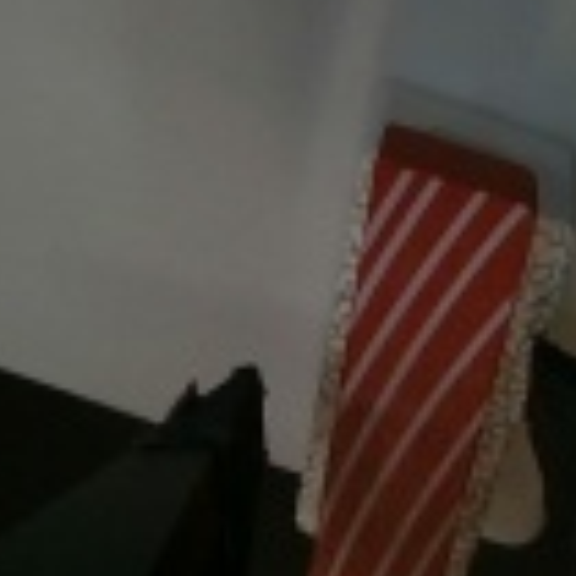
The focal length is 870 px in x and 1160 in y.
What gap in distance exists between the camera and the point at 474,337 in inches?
5.75

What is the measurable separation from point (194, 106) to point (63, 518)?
89mm

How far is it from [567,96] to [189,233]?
81 mm

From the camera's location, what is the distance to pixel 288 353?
0.631 feet

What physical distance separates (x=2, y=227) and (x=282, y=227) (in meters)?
0.067

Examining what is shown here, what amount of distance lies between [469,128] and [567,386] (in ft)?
0.156

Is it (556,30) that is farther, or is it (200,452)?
(556,30)

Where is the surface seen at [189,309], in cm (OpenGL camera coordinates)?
(-2.2, -0.4, -19.5)

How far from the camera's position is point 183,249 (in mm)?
188

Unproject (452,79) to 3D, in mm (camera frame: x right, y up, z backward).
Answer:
(30, 29, -156)

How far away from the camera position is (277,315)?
18.9 centimetres

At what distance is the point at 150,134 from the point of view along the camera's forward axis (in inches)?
7.05

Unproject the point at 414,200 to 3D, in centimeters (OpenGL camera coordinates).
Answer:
(2.1, 1.1, -14.2)

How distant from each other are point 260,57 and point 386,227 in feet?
0.129

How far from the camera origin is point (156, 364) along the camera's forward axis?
0.204 meters

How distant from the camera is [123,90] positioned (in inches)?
6.96

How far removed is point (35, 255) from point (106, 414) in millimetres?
35

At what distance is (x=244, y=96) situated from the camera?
0.170 m

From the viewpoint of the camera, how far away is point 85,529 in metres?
0.095
